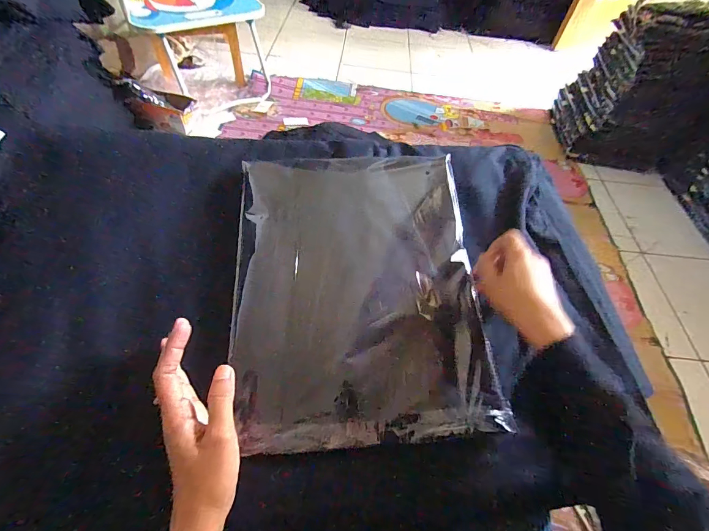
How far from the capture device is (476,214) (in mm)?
455

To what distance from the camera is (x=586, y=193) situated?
104.6 cm

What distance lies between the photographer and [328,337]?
0.350 meters

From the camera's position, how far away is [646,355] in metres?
0.757

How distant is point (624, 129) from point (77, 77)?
57.90 inches

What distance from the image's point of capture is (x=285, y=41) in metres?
1.473

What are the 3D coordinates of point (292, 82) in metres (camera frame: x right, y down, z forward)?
(-0.228, -0.678, 1.278)

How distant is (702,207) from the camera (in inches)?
37.48

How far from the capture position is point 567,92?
1.199 meters

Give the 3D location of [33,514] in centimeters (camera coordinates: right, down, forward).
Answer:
(-33.3, 25.8, 35.7)

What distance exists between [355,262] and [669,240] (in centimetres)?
116.2

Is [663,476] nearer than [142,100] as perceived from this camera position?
Yes

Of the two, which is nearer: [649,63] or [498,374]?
[498,374]

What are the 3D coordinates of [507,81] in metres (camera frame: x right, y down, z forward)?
(0.655, -0.788, 1.470)

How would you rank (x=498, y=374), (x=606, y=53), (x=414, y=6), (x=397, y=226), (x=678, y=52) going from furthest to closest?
1. (x=414, y=6)
2. (x=606, y=53)
3. (x=678, y=52)
4. (x=397, y=226)
5. (x=498, y=374)

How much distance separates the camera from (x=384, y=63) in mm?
1458

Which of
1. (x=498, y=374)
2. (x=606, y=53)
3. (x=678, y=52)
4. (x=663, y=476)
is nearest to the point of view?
(x=663, y=476)

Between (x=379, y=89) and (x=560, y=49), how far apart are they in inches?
36.43

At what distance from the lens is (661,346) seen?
0.746 m

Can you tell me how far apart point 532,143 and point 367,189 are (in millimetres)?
1044

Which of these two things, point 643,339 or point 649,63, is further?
point 649,63

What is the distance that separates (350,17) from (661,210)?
155.1 centimetres

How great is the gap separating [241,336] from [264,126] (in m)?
0.964
